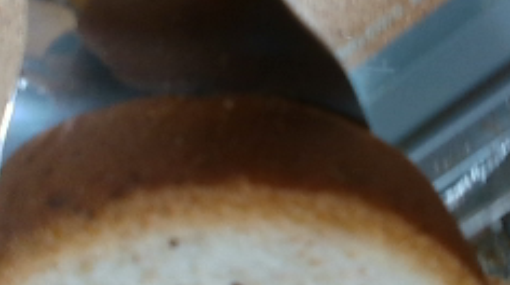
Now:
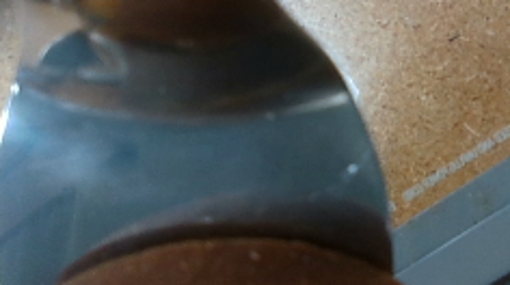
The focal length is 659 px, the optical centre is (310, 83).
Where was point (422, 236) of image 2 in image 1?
[431, 31]
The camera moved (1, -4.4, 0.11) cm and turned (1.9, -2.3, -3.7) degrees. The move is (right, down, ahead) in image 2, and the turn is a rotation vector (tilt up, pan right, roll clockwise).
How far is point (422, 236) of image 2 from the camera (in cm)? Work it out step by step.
Match in image 1: (431, 31)
Lens distortion: small
Corrected for the turn = (431, 31) rotated by (-1.9, 2.3, 3.7) degrees = (461, 61)
Disparity in y = 61 − 236 = -175 px
Pixels from centre = 61 − 83 = -22 px
Depth = (focal length × move down − pixels from centre × move ahead) ÷ disparity = (659 × (-4.4) − (-22) × 0.11) ÷ (-175) = (-2899.6 − (-2.42)) ÷ (-175) = -2897.18 ÷ (-175) = 16.6 cm
